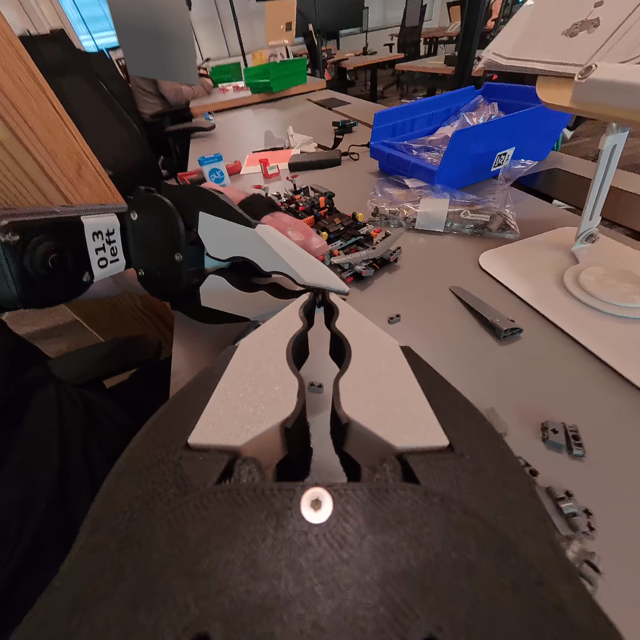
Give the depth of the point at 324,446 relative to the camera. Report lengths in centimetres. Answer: 21.9 cm
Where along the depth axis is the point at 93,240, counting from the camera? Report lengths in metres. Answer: 0.162 m
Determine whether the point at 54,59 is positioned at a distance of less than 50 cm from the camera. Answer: No
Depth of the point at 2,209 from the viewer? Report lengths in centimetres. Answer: 12.6 cm
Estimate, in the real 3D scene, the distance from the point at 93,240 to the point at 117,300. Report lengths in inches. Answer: 20.9 in
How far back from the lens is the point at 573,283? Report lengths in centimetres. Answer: 29.2 cm
